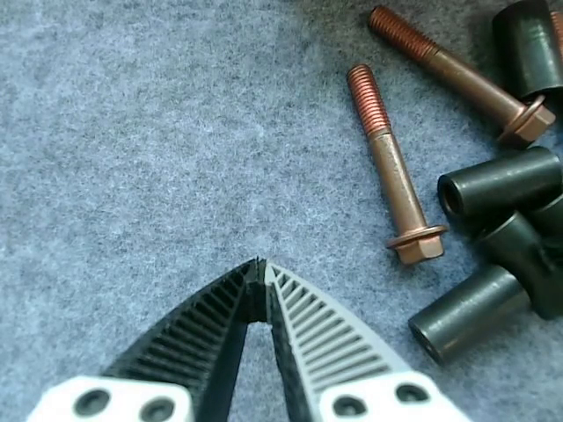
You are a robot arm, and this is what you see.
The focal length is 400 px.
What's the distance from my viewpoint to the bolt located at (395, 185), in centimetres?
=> Maybe 12.8 cm.
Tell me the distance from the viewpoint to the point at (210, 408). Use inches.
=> Looks like 3.1 in.
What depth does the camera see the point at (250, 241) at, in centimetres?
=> 13.4 cm from the camera.
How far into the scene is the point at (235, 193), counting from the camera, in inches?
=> I'd say 5.4 in.
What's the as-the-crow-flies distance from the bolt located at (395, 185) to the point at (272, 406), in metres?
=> Just about 0.080 m.
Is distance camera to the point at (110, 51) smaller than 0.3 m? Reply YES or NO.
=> YES
